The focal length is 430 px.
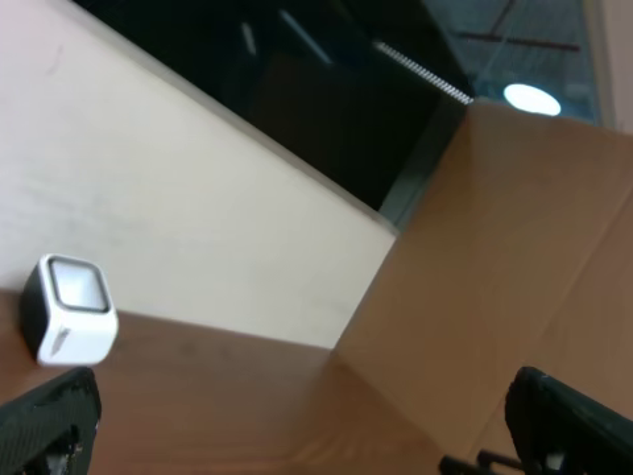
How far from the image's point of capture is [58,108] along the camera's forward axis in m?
0.520

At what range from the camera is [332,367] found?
106.4 cm

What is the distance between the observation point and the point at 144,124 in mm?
598

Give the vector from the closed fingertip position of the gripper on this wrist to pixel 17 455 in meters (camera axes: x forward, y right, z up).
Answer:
(-0.027, -0.045, -0.002)

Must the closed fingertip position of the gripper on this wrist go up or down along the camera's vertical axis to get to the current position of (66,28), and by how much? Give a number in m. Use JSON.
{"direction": "up", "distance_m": 0.281}

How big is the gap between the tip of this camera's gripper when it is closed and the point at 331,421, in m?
0.741

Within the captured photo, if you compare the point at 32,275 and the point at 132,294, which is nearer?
the point at 32,275

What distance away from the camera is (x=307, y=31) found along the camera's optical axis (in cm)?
75.4

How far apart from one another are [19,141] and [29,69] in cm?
8.7

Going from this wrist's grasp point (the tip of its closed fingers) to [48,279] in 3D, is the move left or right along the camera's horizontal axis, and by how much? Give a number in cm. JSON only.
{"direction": "left", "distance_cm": 31.4}

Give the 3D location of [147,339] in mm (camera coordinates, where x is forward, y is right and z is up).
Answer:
(661, -266, -161)

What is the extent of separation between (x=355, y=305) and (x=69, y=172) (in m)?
0.787

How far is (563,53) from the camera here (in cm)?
124.6

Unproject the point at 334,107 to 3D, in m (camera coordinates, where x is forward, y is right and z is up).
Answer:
(0.855, 0.034, 0.258)

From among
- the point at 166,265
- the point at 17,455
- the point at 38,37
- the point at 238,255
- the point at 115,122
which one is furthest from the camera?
the point at 238,255

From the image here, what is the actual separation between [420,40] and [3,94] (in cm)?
77.9

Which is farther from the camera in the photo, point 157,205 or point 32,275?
point 157,205

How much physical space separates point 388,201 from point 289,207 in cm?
32.3

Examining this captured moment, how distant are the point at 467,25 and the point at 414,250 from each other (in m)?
0.535

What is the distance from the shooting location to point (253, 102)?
736mm

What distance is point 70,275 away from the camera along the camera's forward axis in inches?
20.91

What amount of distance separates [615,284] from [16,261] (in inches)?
38.42

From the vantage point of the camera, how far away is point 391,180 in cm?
105.0

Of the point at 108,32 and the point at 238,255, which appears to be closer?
the point at 108,32

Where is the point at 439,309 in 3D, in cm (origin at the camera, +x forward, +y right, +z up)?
(99.6, 28.3, -16.6)

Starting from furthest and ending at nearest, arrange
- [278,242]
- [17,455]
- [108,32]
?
[278,242] → [108,32] → [17,455]

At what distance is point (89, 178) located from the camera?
0.579 m
